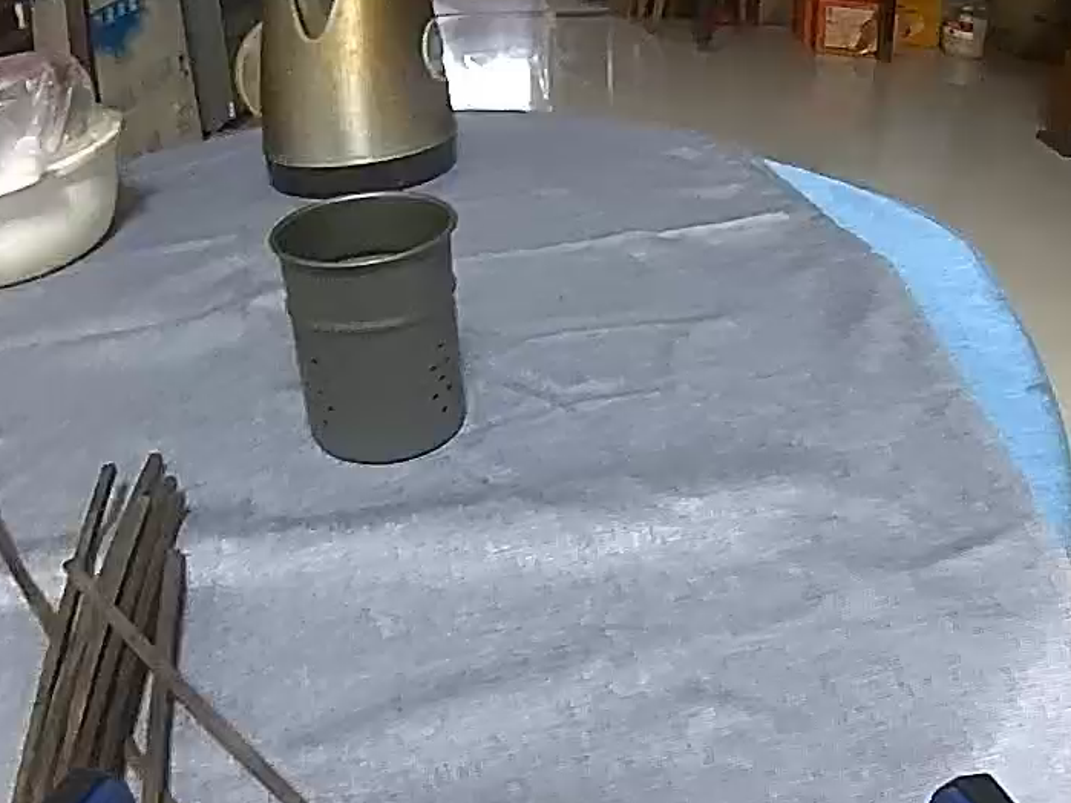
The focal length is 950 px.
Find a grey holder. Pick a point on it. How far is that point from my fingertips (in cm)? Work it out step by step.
Where the fingertips would meet: pixel (528, 759), depth ~ 12.9 cm
Grey holder: pixel (366, 265), depth ~ 35.4 cm
Forward = object depth - fingertip depth = 35.4 - 12.9 = 22.5 cm
Right of the fingertips ~ -6.0 cm
Down from the fingertips ~ -12.7 cm
Straight-line distance = sqrt(forward**2 + right**2 + down**2) = sqrt(22.5**2 + (-6.0)**2 + (-12.7)**2) = 26.5 cm
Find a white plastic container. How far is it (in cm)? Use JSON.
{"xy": [9, 238], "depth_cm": 57.1}
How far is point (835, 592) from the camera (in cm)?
34.5
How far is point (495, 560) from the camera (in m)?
0.365
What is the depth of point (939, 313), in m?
0.493
